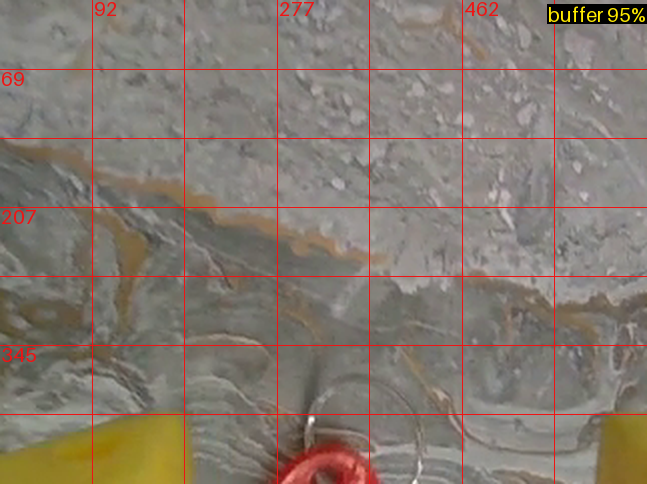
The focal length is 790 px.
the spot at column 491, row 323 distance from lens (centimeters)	16.6
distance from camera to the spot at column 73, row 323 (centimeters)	13.3
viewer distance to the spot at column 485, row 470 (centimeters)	16.9
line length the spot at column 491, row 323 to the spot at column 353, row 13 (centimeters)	7.0
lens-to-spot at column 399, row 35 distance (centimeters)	15.2
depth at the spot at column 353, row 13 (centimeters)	14.8
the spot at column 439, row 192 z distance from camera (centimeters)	15.9
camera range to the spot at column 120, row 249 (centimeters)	13.5
